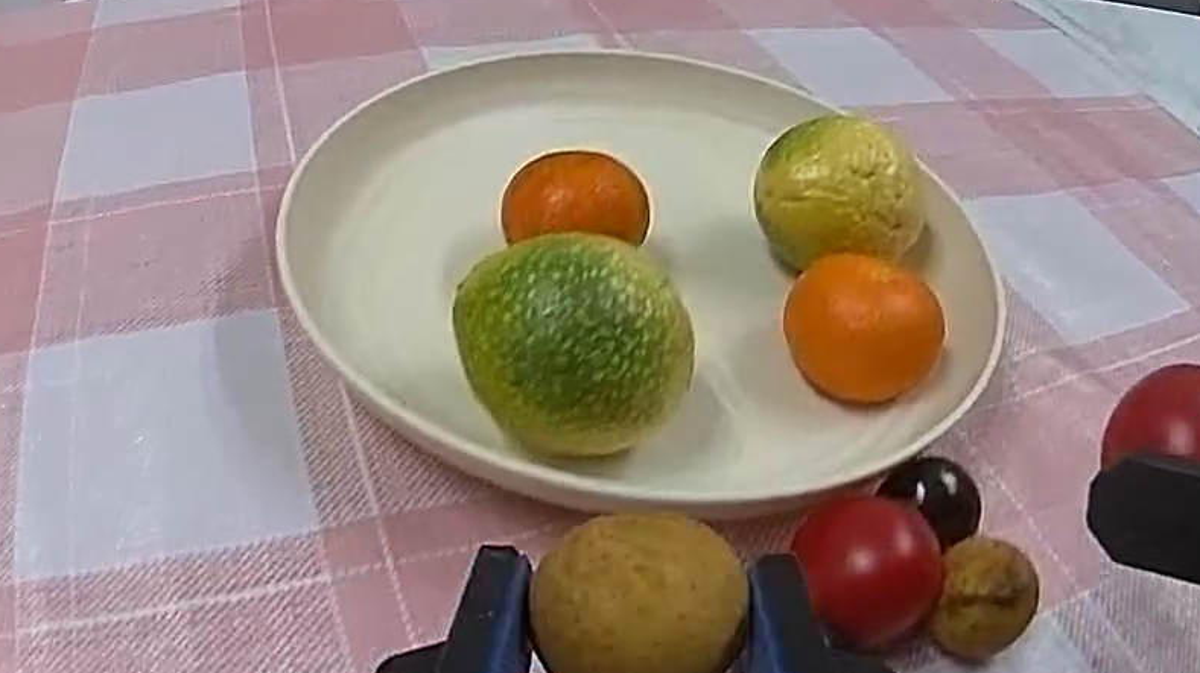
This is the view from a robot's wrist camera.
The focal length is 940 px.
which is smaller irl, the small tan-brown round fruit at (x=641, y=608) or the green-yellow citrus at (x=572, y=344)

The small tan-brown round fruit

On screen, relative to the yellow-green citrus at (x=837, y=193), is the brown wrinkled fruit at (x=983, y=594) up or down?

Down

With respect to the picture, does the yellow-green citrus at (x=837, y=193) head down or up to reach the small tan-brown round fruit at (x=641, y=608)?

Down

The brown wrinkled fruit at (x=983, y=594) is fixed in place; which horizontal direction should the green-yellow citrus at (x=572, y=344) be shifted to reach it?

Right

